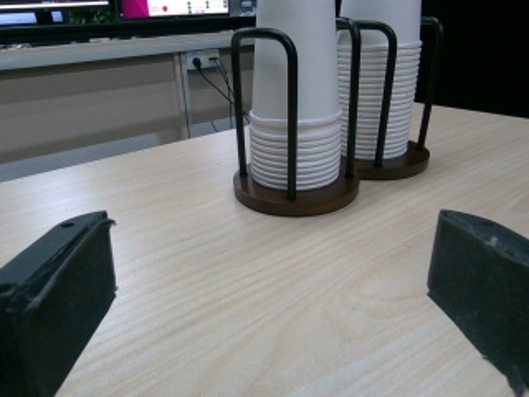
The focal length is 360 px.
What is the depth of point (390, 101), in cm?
29.5
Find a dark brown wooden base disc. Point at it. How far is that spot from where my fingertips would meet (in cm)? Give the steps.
Where the fingertips would meet: pixel (273, 222), depth ≈ 11.4 cm
Dark brown wooden base disc: pixel (316, 202), depth ≈ 26.7 cm
Ahead = object depth - fingertip depth = 26.7 - 11.4 = 15.3 cm
Right of the fingertips ≈ 4.5 cm
Down from the fingertips ≈ -0.5 cm
Total distance = √(ahead² + right² + down²) = √(15.3² + 4.5² + (-0.5)²) = 16.0 cm
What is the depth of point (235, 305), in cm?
19.0
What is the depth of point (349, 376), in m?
0.149
